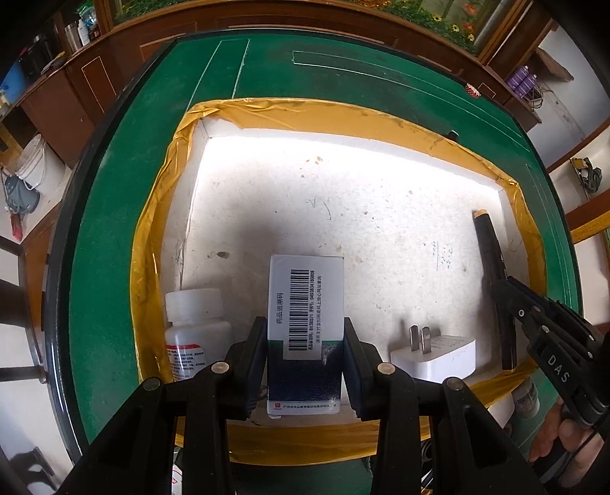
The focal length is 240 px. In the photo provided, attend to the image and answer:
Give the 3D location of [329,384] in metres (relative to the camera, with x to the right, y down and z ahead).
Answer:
(0.013, 0.055, 0.095)

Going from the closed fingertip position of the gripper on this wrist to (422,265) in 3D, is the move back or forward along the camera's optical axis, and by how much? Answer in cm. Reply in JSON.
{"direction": "forward", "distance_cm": 2.1}

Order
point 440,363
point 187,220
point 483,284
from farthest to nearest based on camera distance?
point 483,284 > point 187,220 > point 440,363

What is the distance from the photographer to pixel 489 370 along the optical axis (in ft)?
0.463

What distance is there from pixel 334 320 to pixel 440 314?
99mm

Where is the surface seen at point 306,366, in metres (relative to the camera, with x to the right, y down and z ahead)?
(0.002, 0.046, 0.096)

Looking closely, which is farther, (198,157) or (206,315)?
(198,157)

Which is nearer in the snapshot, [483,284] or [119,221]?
[119,221]

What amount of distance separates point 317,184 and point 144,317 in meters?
0.128

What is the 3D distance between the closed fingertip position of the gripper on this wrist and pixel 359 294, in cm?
4.0

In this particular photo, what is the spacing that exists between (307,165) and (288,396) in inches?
5.50

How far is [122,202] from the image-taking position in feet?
0.460

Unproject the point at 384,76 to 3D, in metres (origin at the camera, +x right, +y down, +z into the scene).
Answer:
(0.118, -0.263, 0.239)

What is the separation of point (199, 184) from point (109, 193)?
0.308 feet

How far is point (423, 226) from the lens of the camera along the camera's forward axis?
6.15 inches

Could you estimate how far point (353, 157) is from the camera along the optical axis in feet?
0.512

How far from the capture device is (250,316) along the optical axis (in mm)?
129

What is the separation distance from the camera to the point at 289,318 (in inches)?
3.88

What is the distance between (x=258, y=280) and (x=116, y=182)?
0.153 metres

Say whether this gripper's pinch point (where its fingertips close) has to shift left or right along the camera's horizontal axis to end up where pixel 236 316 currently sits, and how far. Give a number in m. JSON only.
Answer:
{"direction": "left", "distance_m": 0.037}

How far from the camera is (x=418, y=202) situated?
0.521 ft

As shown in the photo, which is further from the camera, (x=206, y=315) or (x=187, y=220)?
(x=187, y=220)

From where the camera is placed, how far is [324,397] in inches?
3.67

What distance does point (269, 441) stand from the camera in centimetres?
8.4

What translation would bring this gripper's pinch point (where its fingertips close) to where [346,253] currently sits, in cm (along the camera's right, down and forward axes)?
(2.8, -4.0, 1.5)

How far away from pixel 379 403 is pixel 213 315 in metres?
0.078

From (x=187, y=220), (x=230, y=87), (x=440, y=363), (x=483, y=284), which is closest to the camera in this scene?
(x=440, y=363)
